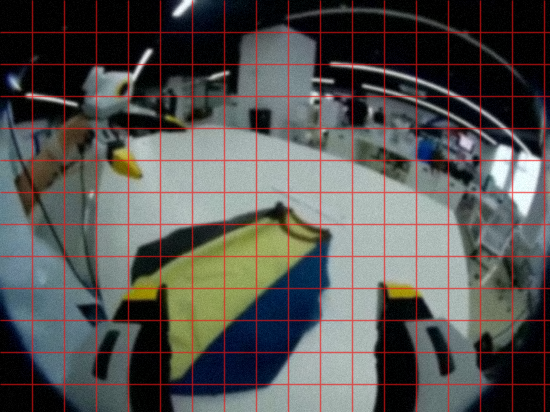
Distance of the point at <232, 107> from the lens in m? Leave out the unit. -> 2.03
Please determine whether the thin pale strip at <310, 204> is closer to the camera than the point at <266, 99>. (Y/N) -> Y
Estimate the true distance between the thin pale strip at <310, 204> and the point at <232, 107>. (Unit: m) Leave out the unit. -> 2.04
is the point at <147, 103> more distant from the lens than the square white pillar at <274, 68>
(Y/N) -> Y
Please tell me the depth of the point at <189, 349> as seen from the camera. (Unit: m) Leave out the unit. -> 0.18
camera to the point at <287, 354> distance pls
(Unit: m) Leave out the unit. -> 0.19
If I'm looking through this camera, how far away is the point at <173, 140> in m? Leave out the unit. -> 1.19
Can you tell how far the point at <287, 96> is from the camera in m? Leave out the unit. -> 2.73
